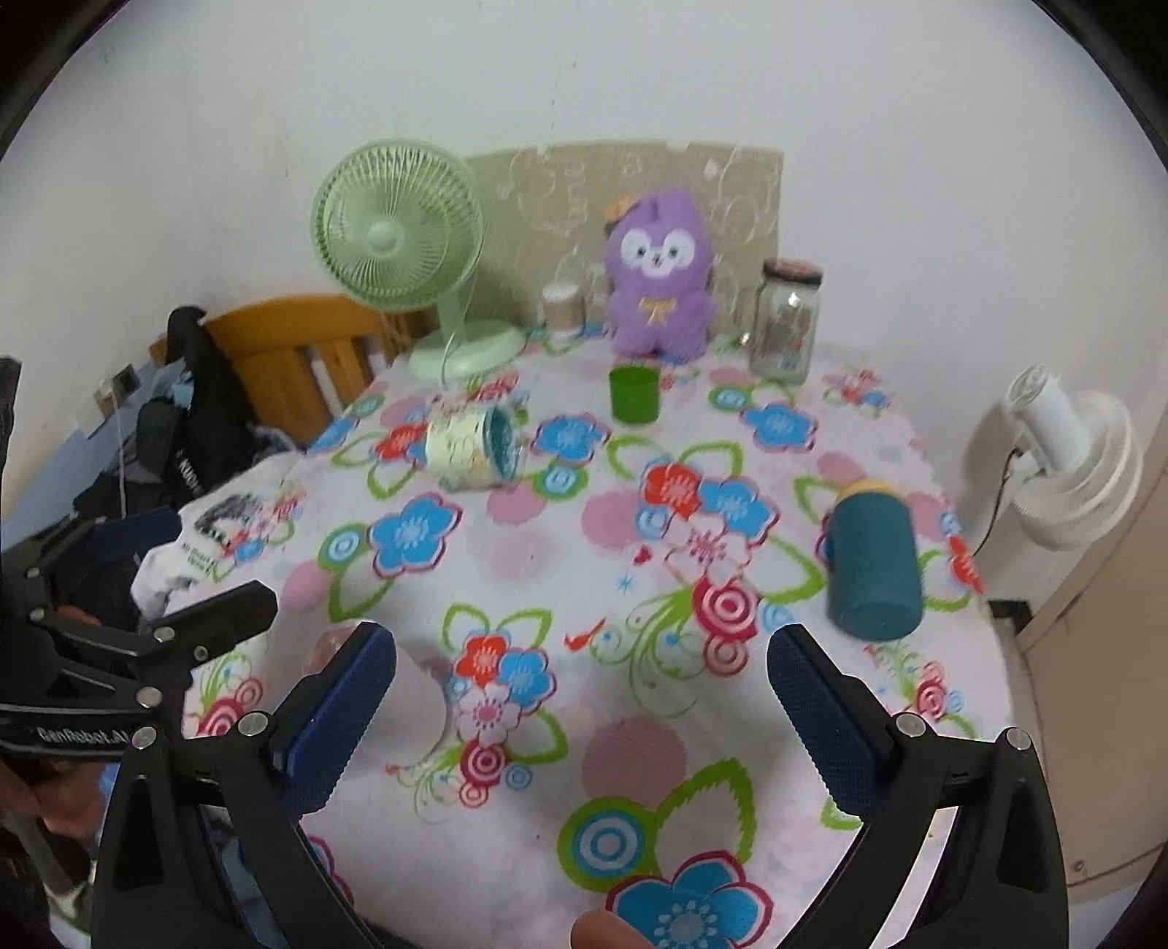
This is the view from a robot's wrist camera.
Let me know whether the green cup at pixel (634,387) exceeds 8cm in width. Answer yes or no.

no

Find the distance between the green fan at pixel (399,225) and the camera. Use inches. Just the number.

15

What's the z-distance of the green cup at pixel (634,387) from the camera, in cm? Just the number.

42

